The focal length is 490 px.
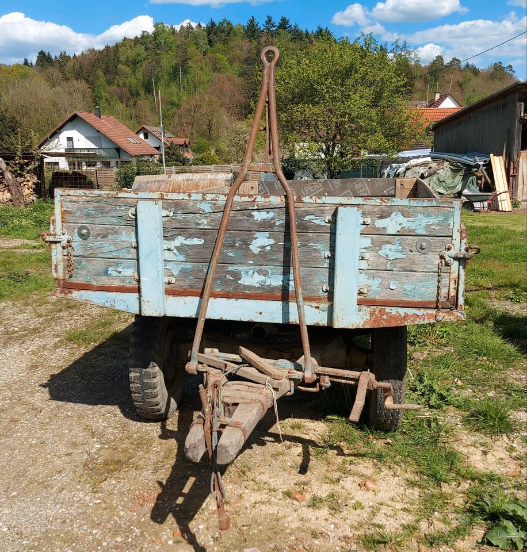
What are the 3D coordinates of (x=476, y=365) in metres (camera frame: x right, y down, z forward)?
(1.93, 0.81, 4.46)

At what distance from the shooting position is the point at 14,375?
443 cm

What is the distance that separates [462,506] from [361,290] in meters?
1.32

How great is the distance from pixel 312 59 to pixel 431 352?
18.8 meters

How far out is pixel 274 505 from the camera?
2.68 meters

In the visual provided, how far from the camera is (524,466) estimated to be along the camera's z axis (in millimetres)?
3057

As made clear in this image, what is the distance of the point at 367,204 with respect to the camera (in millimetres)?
2504

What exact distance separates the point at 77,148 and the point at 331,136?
30189 mm

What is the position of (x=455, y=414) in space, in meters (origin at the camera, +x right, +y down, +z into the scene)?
(1.43, 1.03, 3.66)

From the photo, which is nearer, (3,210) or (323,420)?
(323,420)

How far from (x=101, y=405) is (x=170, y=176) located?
208cm

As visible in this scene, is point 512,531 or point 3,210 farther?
point 3,210

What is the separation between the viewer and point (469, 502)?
2.72m

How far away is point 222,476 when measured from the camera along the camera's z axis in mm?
2951

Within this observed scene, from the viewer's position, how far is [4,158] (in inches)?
775

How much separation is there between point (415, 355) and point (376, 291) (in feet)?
7.73

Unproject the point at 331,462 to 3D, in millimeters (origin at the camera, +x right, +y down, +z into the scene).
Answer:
(420, 1161, 3072)

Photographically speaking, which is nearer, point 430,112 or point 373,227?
point 373,227

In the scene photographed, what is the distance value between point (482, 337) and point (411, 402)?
1.61 metres

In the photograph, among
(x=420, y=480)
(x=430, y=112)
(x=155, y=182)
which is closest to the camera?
(x=420, y=480)

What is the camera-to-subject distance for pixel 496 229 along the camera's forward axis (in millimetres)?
11555

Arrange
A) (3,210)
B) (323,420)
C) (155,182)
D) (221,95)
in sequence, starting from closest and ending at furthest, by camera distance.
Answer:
(323,420) < (155,182) < (3,210) < (221,95)

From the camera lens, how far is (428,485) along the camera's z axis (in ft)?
9.34
